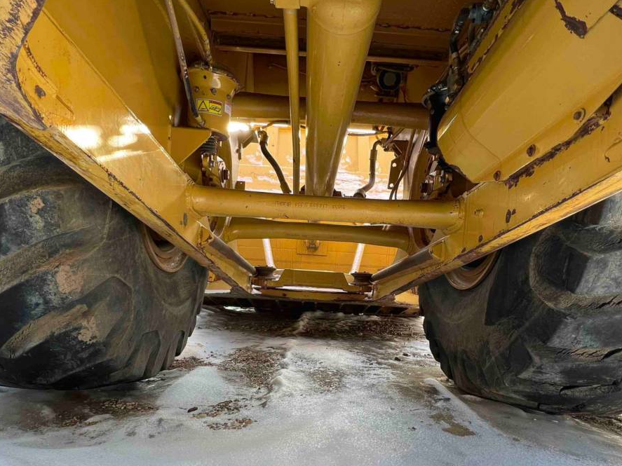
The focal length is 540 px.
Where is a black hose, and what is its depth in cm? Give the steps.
Location: (272, 162)
Opposite edges: (259, 131), (287, 193)
Apparent size = √((287 − 259)² + (193 − 131)²) = 68 px
Real size ≈ 32.1 cm
Depth = focal length × real size ÷ apparent size = 540 × 32.1 ÷ 68 = 254.9 cm
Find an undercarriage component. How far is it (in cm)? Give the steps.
Location: (325, 208)
Opposite edges: (188, 197), (461, 216)
Apparent size = √((461 − 188)² + (216 − 197)²) = 274 px
Real size ≈ 80.2 cm
Depth = focal length × real size ÷ apparent size = 540 × 80.2 ÷ 274 = 158.1 cm
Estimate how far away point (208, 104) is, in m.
1.589
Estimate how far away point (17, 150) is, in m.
1.118
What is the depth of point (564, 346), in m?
1.335
